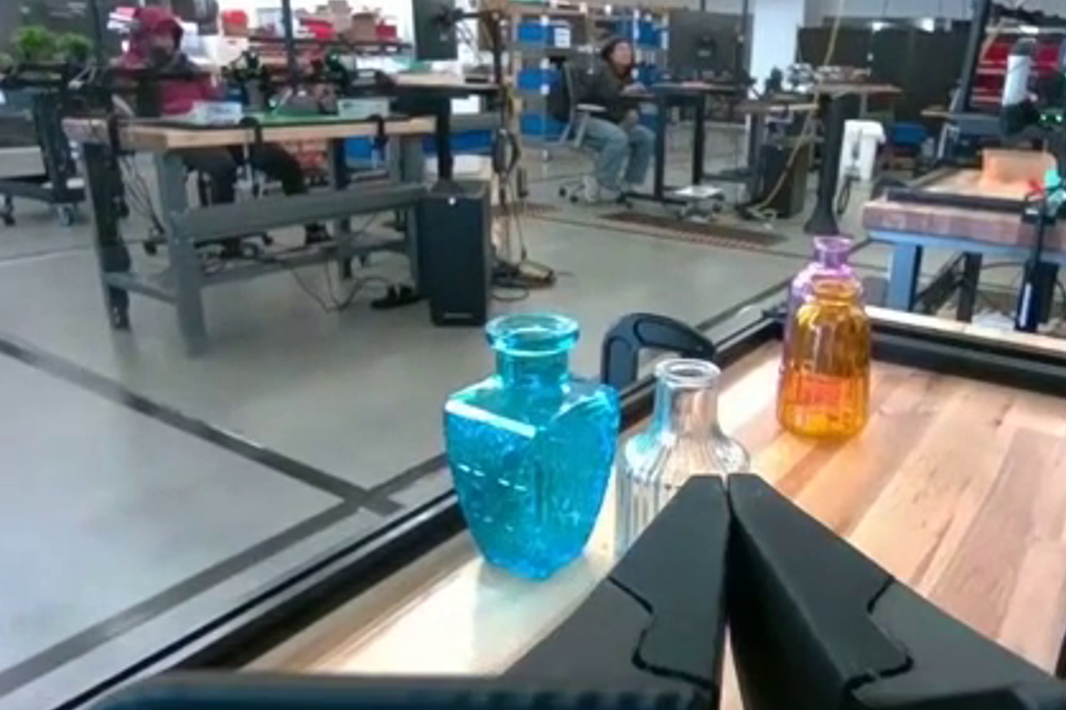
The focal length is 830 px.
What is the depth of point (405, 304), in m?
4.256
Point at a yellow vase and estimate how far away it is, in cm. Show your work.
Pixel: (823, 393)
Endpoints: (822, 436), (827, 280)
Apparent size = sqrt((827 - 822)^2 + (436 - 280)^2) = 156 px
True size: about 11.1 cm
Distance = focal length * true size / apparent size = 830 * 11.1 / 156 = 59.1 cm
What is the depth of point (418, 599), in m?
0.404
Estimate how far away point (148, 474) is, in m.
2.457
